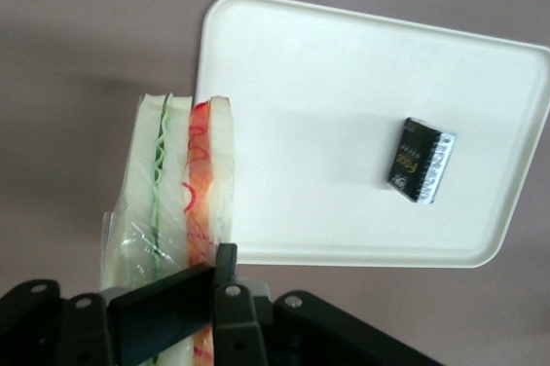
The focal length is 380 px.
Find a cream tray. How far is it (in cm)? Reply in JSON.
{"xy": [342, 93], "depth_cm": 37.6}
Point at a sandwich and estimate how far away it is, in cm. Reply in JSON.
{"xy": [176, 181], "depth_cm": 16.2}
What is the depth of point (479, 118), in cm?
41.1
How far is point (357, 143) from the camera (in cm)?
39.4
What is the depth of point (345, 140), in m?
0.390
